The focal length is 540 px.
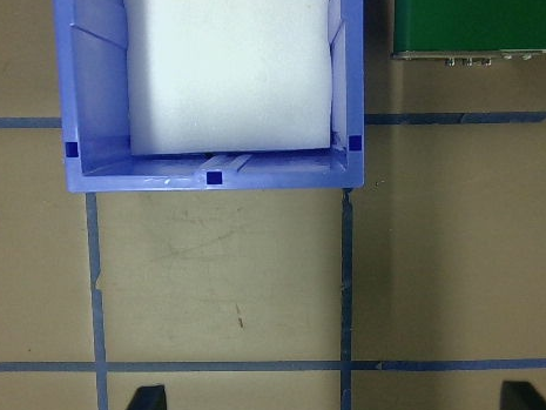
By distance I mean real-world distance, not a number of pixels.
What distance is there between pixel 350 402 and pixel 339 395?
0.013 m

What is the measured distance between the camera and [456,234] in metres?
0.499

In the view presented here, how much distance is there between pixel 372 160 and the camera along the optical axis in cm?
49.3

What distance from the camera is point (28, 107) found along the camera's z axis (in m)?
0.502

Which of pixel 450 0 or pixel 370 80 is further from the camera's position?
pixel 370 80

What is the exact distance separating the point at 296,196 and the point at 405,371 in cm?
20.2

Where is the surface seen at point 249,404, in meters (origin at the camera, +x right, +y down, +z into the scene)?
(-0.023, 0.197, 0.539)

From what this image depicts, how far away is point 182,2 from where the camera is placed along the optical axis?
41.4 cm

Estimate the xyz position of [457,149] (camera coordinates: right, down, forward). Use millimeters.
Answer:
(167, -50, 486)

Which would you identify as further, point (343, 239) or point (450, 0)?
point (343, 239)

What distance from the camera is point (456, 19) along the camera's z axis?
389mm

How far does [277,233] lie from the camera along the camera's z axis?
50.9 cm

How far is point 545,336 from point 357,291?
0.185m

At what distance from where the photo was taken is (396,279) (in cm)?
50.9

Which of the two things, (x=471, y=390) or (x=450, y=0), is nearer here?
(x=450, y=0)

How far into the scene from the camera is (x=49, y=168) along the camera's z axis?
1.674ft

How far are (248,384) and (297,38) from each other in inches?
13.00

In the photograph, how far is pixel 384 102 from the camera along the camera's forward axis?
1.585 feet

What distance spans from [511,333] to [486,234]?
0.100 m

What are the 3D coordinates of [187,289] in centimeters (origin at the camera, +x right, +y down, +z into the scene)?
(-8.2, 8.1, 52.3)

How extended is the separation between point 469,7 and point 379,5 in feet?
0.331
